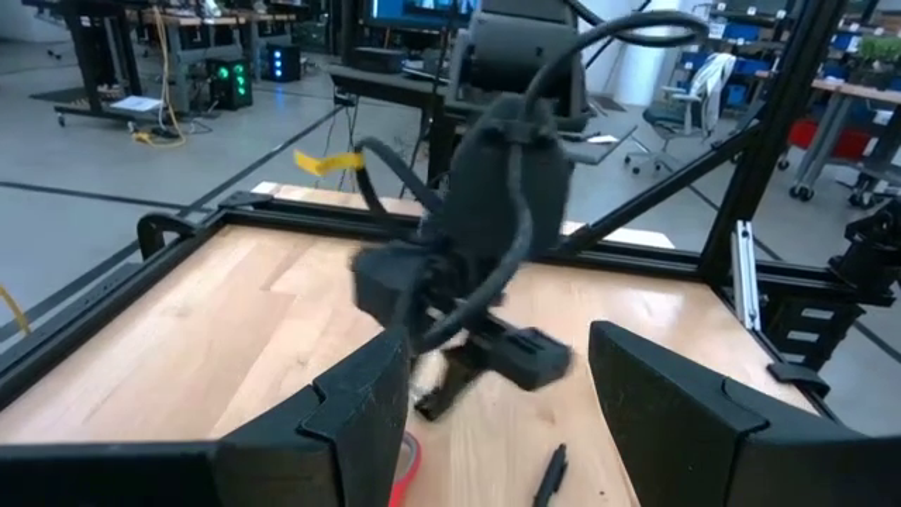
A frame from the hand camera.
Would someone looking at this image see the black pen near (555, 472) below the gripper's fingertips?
Yes.
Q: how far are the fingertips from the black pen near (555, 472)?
I'd put it at 290 mm.
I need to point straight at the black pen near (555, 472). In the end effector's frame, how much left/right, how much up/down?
Move 67 mm to the right and 220 mm down.
